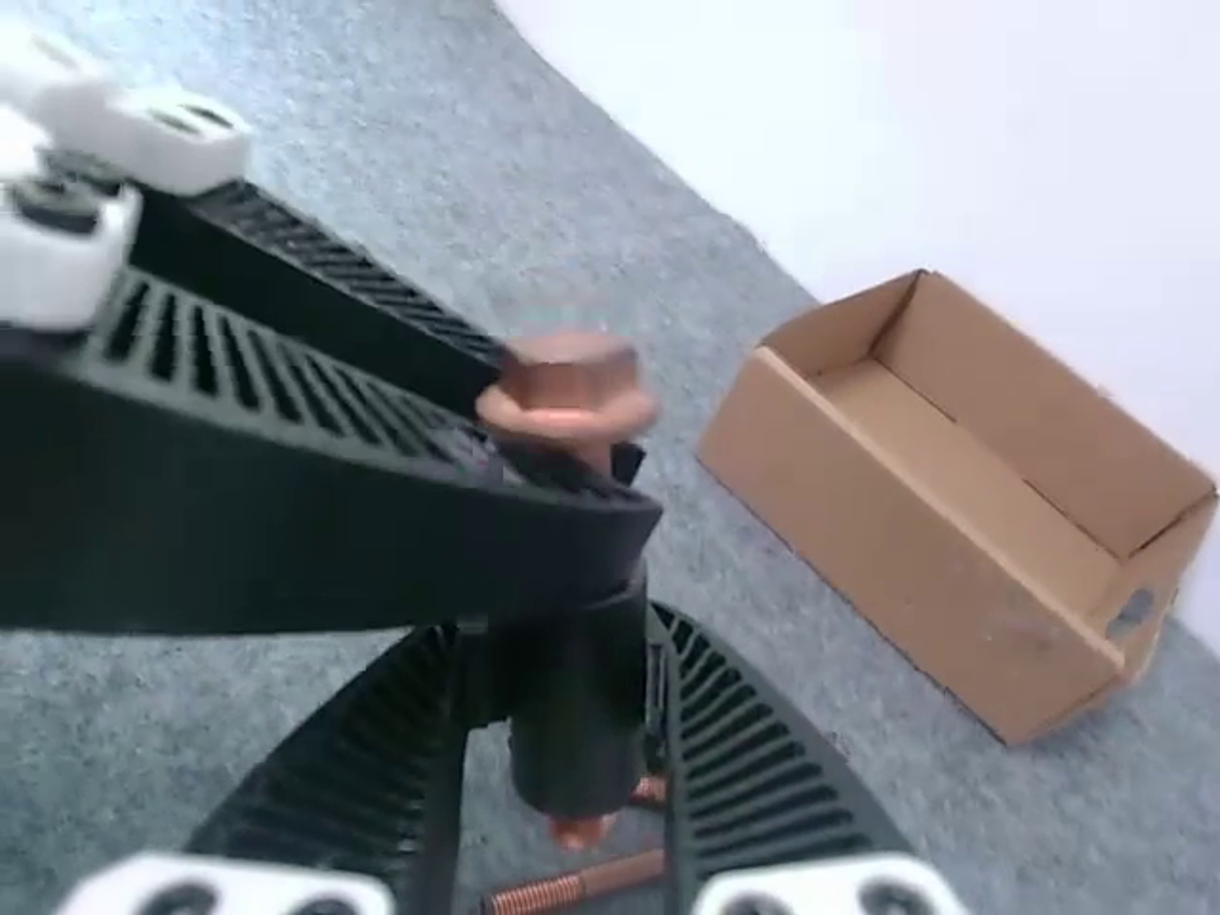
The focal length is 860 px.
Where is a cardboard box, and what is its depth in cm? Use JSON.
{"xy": [994, 513], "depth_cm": 45.6}
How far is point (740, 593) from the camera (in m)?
0.357
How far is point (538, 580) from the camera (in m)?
0.096
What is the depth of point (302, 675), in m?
0.271
